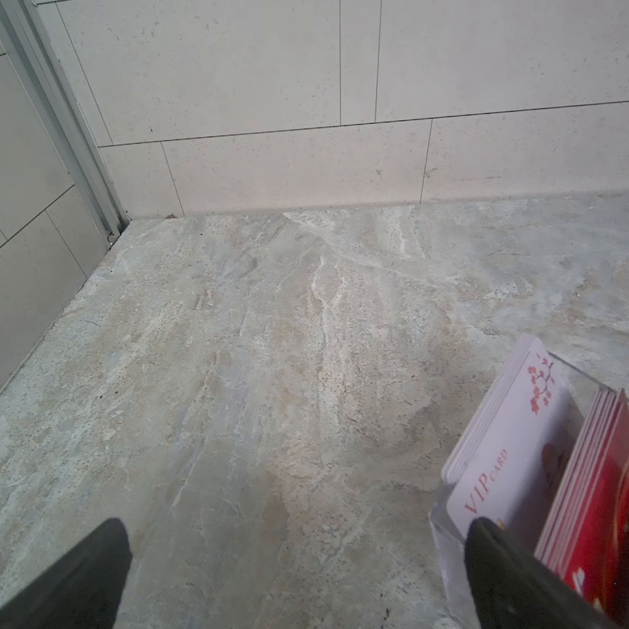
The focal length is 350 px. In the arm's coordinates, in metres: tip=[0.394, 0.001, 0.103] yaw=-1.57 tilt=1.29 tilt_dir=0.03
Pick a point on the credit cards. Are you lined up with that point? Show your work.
Credit cards: pixel (518, 452)
Where the gripper would land if it went straight down: (315, 620)
Gap right in the image ≈ 0.087 m
Gap up in the image ≈ 0.038 m
Image right, in the arm's axes = (cos(yaw), sin(yaw)) = (cos(-1.57), sin(-1.57)) = (0.001, -1.000)
Image up, in the arm's axes = (-sin(yaw), cos(yaw)) = (1.000, 0.001)
Move = gap right · image right + gap up · image up = 0.087 · (0.001, -1.000) + 0.038 · (1.000, 0.001) = (0.038, -0.087) m
Target = tip + move = (0.394, 0.001) + (0.038, -0.087) = (0.432, -0.086) m
Distance to move = √(0.038² + (-0.087)²) = 0.095 m
Lined up (within 0.02 m)? 0.095 ≥ 0.02, so no
